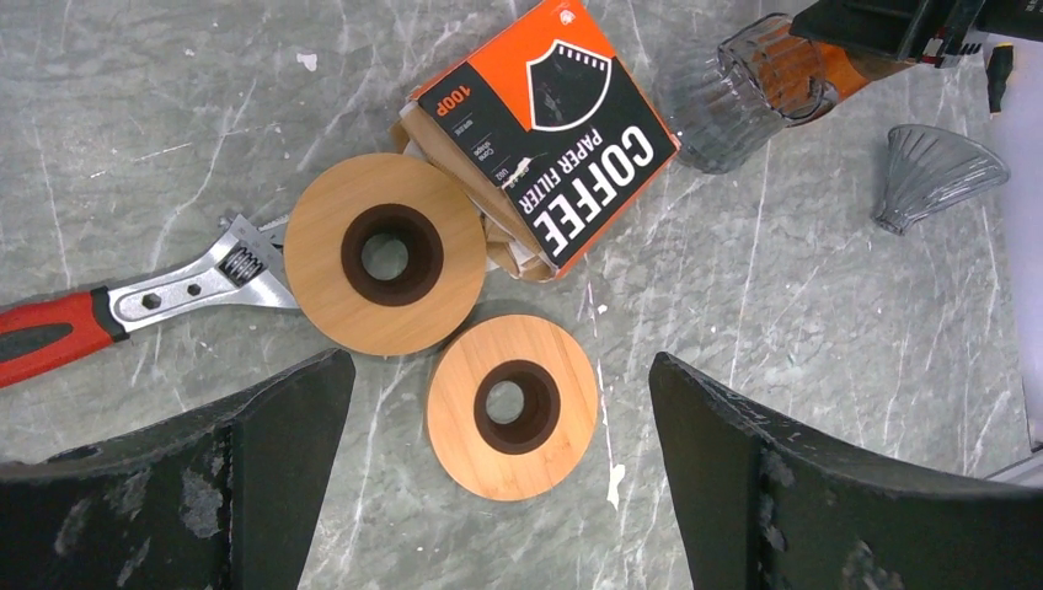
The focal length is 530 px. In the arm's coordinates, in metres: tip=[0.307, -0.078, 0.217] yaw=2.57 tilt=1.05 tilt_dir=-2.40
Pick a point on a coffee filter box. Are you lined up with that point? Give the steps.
Coffee filter box: pixel (547, 135)
Going straight down, the gripper lands at: (383, 357)
Offset right in the image ≈ 0.087 m
Offset up in the image ≈ 0.138 m
Image right, in the arm's axes = (cos(yaw), sin(yaw)) = (cos(2.57), sin(2.57)) = (-0.841, 0.541)
Image up, in the arm's axes = (-sin(yaw), cos(yaw)) = (-0.541, -0.841)
Move = offset right × image right + offset up × image up = 0.087 × (-0.841, 0.541) + 0.138 × (-0.541, -0.841) = (-0.148, -0.069) m
Target = tip + move = (0.307, -0.078) + (-0.148, -0.069) = (0.159, -0.147) m
Distance to move = √((-0.148)² + (-0.069)²) = 0.163 m
Lined up (within 0.02 m)? 0.163 ≥ 0.02, so no
